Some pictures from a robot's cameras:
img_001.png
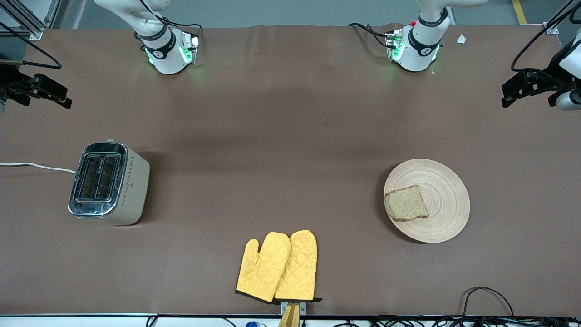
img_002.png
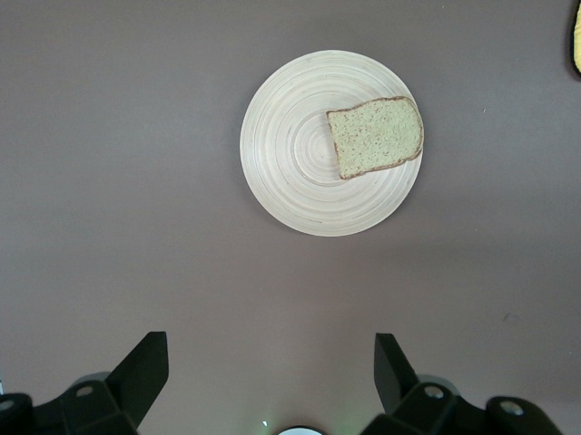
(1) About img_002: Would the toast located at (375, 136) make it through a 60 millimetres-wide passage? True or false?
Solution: False
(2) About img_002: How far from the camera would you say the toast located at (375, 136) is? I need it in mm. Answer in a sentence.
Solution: The toast located at (375, 136) lies at roughly 573 millimetres from the camera.
